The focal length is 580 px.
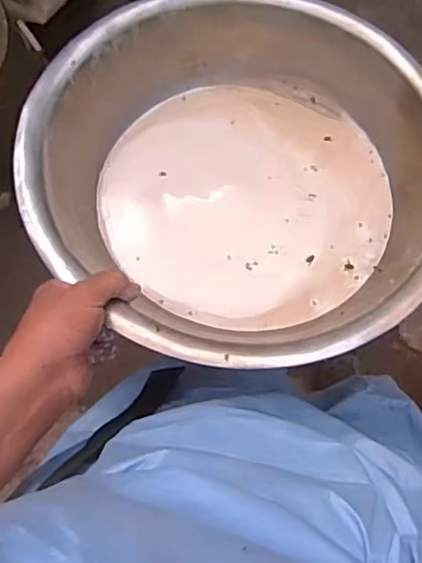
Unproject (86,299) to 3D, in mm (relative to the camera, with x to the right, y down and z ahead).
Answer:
(-80, 10, 400)

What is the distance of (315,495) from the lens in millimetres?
330

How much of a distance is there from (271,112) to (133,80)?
137 millimetres

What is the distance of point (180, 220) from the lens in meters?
0.53

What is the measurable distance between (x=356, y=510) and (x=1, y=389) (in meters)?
0.21

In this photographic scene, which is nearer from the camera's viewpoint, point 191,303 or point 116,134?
point 191,303

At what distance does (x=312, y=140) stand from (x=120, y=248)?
0.21 metres

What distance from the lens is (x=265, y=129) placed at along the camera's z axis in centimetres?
56.7

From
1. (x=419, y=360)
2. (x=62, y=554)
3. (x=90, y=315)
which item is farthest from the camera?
(x=419, y=360)

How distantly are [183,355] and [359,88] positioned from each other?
1.066 feet

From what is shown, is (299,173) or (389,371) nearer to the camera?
(299,173)

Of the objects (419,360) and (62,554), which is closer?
(62,554)

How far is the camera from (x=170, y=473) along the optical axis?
31.9 centimetres

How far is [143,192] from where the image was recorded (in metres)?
0.53

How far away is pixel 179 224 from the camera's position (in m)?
0.53

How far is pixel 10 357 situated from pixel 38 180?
0.16 meters

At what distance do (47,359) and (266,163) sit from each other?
281mm

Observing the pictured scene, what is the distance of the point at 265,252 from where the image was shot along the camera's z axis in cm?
51.2

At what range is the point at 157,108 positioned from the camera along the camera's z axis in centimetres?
57.3

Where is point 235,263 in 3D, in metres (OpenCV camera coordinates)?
(0.023, -0.017, 0.511)

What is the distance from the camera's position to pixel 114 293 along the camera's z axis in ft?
1.37

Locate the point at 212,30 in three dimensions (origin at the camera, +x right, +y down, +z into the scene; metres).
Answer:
(0.002, -0.248, 0.559)

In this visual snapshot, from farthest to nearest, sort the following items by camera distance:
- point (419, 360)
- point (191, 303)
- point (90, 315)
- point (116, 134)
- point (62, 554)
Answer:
point (419, 360)
point (116, 134)
point (191, 303)
point (90, 315)
point (62, 554)
